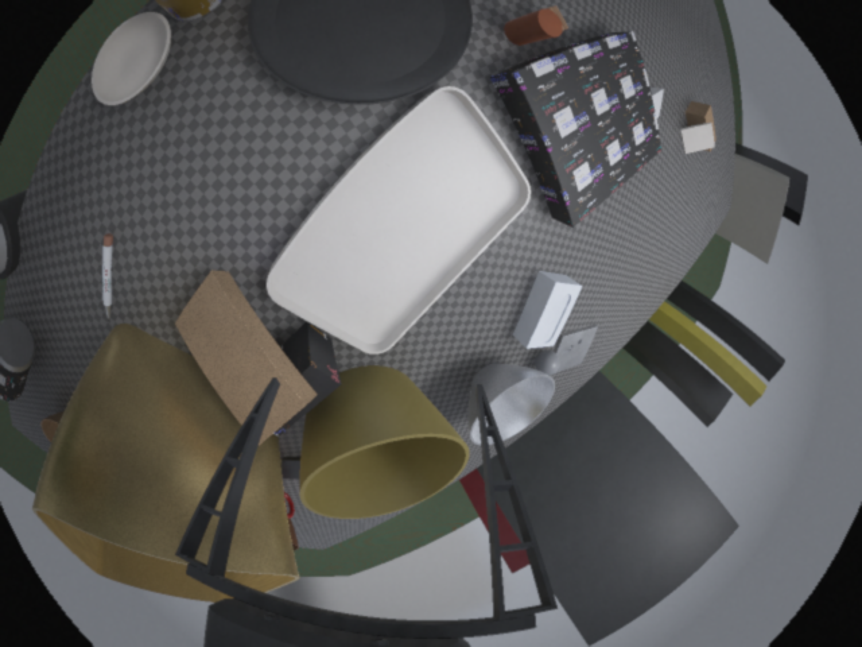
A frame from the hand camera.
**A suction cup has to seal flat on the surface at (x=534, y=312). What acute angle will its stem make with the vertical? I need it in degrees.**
89

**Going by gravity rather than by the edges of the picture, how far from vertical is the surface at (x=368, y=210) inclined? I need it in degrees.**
90

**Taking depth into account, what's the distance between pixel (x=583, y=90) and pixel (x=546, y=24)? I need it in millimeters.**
88

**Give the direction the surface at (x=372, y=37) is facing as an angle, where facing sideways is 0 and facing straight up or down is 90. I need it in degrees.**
90

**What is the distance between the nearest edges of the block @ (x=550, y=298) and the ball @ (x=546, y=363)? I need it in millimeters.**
34

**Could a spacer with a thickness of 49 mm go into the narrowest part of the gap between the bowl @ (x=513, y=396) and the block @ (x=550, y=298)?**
no

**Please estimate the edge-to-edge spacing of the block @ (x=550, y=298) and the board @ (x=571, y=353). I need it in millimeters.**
58

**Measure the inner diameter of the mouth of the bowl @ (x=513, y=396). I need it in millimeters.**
144

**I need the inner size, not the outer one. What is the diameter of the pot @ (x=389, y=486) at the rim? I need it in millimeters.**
196

